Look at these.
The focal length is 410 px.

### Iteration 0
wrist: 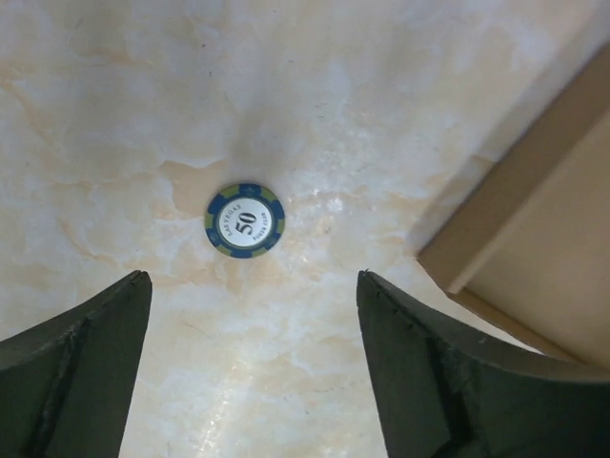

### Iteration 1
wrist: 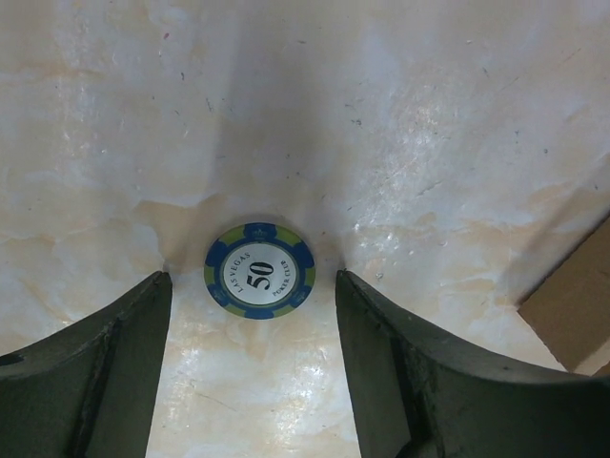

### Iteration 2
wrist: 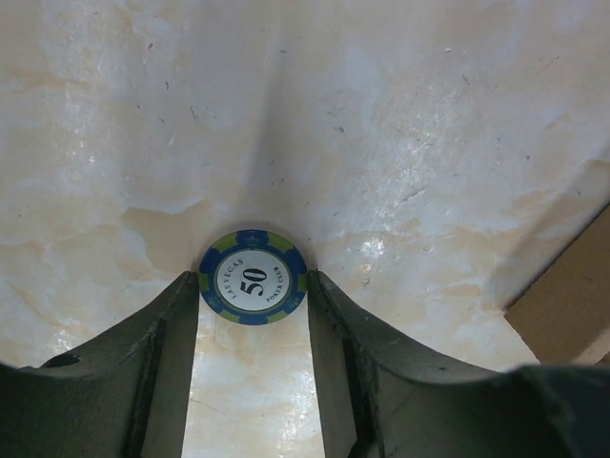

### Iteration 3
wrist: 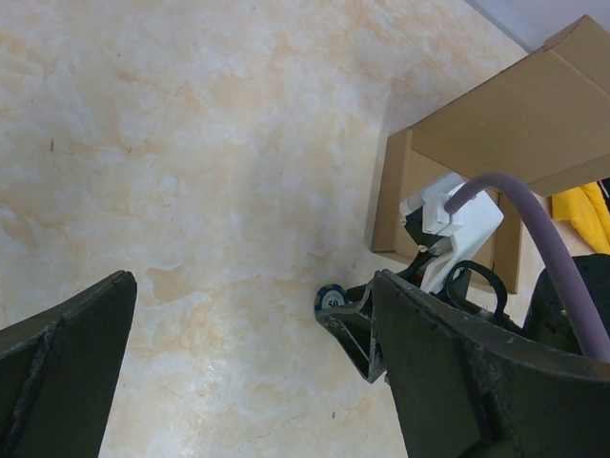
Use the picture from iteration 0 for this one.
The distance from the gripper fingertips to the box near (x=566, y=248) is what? 19.8 centimeters.
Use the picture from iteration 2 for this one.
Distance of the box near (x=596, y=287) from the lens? 12.6 centimeters.
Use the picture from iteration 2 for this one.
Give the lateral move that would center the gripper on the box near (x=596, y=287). 10.6 centimeters right.
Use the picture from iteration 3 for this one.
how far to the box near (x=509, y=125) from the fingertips 38.1 centimeters.
